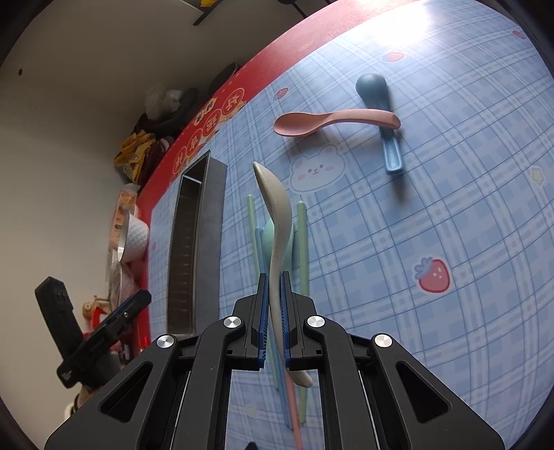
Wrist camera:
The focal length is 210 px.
Estimate depth: the tabletop at (449, 208).
Answer:
0.118 m.
What's the camera depth reading for the spot at pixel (287, 143)?
Answer:
0.249 m.
Quick check: how far is the cream spoon at (281, 224) from the spot at pixel (262, 174)?
Answer:
0.033 m.
Need depth of the cream spoon at (281, 224) from the camera.
Answer:
0.130 m.
Which of the spot at pixel (288, 122) and the spot at pixel (361, 123) is at the greater distance from the camera?
Answer:
The spot at pixel (288, 122).
In terms of distance to the camera, which is greater: the spot at pixel (232, 239) or the spot at pixel (129, 158)?
Answer:
The spot at pixel (129, 158).
Please estimate how far the tabletop at (449, 208) lies from the spot at pixel (361, 123).
Answer:
0.121 m.
What's the distance to the spot at pixel (363, 319) from the camera position?
Answer:
0.146 m.
